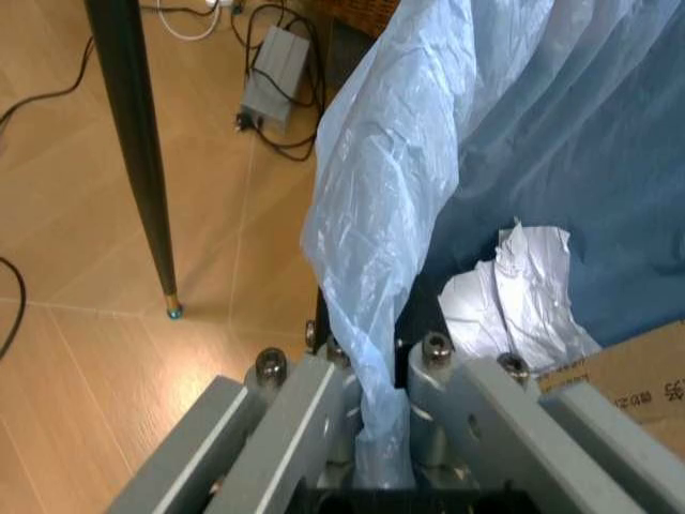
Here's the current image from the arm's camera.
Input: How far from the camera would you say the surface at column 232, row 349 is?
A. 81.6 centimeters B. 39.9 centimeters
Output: A
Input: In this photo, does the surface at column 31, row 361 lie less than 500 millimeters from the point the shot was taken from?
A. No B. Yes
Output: A
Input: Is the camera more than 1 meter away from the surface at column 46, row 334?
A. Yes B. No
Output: B
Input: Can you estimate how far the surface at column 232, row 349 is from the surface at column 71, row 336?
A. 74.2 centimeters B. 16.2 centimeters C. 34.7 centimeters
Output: C
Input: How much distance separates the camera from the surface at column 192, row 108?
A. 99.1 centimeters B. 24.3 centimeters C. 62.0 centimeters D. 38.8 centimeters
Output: A
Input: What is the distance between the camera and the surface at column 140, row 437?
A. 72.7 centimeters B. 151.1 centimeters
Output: A
